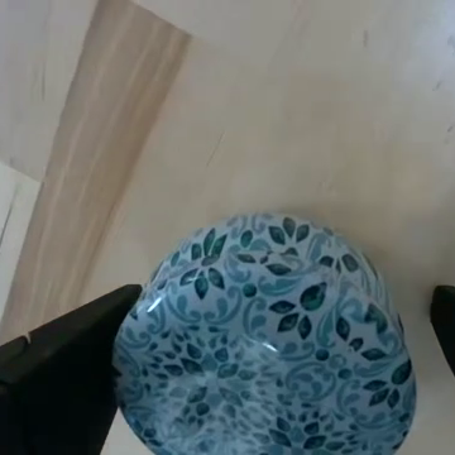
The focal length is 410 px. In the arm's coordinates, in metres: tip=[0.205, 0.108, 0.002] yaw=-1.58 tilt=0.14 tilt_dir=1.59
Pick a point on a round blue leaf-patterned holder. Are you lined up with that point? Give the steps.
Round blue leaf-patterned holder: pixel (263, 359)
Spot straight below the gripper: (291, 301)
Offset right in the image ~ -0.004 m
Offset up in the image ~ 0.007 m (as if seen from straight overhead; perspective puts the point's pixel below the landing spot)
Image right, in the arm's axes = (cos(yaw), sin(yaw)) = (cos(-1.58), sin(-1.58)) = (-0.009, -1.000)
Image up, in the arm's axes = (-sin(yaw), cos(yaw)) = (1.000, -0.009)
Move = offset right * image right + offset up * image up = -0.004 * (-0.009, -1.000) + 0.007 * (1.000, -0.009) = (0.007, 0.004) m
Goal = tip + move = (0.205, 0.108) + (0.007, 0.004) = (0.212, 0.112) m
Length of the move = sqrt(0.007**2 + 0.004**2) = 0.008 m
Lined up (within 0.02 m)? 0.008 < 0.02, so yes
